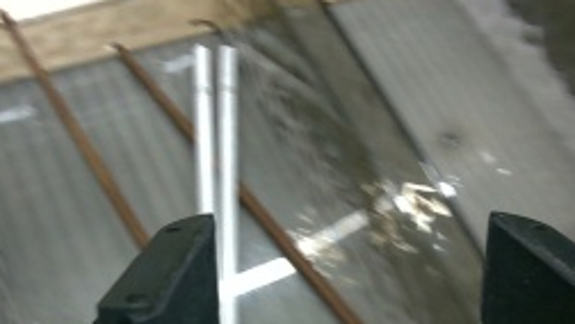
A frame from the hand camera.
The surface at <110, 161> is 0.00 m above the table.
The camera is 0.24 m above the table.
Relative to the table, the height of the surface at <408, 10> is 0.00 m.
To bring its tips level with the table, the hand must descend 0.14 m.
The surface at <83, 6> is 0.03 m above the table.
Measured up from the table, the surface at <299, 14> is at 0.07 m.
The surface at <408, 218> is 0.06 m above the table.
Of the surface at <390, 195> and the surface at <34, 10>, the surface at <34, 10> is lower.
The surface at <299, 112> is 0.03 m above the table.
